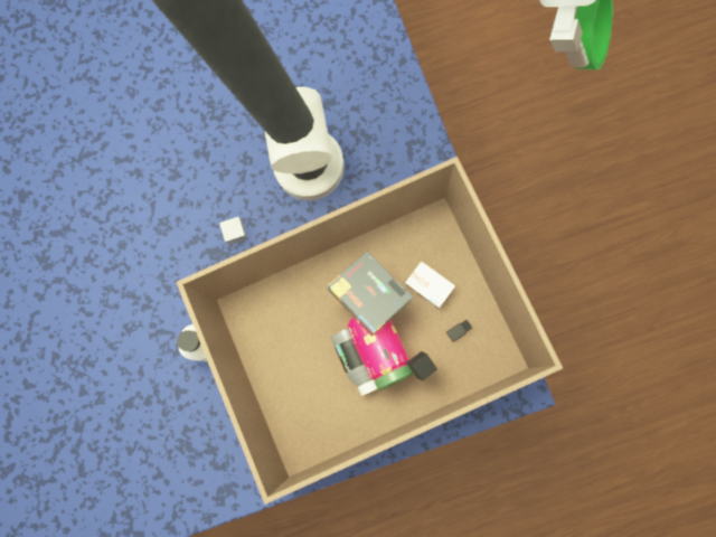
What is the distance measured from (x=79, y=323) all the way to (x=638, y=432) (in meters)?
1.50

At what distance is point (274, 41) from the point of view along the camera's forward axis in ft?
3.54

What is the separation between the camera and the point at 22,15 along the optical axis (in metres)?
1.11

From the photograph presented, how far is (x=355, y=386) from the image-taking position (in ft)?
3.19

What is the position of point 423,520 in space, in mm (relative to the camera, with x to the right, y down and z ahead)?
(181, 699, 1804)

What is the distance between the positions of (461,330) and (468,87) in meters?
1.24

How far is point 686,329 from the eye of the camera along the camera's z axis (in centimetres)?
185.4

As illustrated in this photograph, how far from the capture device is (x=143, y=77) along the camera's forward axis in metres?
1.08

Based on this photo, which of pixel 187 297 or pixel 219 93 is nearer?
pixel 187 297

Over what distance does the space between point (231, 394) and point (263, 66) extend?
414 mm

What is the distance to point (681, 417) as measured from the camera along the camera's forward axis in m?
1.81

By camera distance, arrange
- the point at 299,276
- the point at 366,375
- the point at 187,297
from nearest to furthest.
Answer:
the point at 187,297, the point at 366,375, the point at 299,276

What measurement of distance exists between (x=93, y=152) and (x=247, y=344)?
0.41 meters

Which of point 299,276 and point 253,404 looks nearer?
point 253,404

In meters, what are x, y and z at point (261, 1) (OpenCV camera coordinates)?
(-0.162, -0.448, 1.091)

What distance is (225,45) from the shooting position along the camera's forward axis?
587 millimetres

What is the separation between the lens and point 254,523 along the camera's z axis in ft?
5.99

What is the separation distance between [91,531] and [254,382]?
32.3 cm

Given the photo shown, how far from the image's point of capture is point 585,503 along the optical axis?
1.79 m

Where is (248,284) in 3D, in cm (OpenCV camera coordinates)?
(-16.8, 2.5, 100.2)

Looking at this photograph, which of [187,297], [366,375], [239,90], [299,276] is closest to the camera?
[239,90]

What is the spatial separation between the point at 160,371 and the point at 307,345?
0.23 metres
